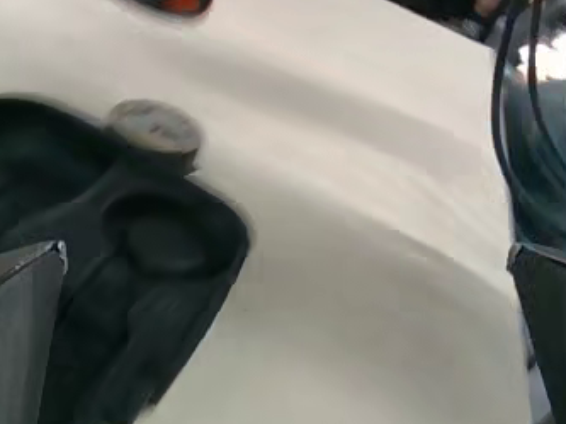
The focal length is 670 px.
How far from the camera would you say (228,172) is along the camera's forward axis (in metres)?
0.343

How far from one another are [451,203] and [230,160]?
5.93 inches

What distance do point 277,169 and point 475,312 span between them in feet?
0.413

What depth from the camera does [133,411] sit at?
0.677 ft

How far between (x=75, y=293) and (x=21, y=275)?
161 millimetres

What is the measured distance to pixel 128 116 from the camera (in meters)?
0.339

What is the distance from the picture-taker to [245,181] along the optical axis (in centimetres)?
34.4

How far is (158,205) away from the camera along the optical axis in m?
0.293

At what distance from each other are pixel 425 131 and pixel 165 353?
32.7 cm

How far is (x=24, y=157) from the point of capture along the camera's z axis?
0.284 meters

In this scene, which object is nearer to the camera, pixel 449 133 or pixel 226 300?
pixel 226 300

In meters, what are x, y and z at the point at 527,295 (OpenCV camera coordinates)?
(0.037, 0.013, 0.103)

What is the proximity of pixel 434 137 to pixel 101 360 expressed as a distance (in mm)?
341

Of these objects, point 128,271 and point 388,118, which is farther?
point 388,118

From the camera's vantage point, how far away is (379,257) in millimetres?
342

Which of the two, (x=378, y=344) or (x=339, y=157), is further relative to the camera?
(x=339, y=157)

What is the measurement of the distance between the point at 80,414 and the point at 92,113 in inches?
6.71

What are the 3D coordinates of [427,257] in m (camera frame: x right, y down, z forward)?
(0.076, 0.024, 0.359)

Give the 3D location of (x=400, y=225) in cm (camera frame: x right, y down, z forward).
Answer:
(6.4, 0.8, 37.5)

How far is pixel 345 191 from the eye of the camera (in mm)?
381

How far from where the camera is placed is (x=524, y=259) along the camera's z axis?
0.348 ft
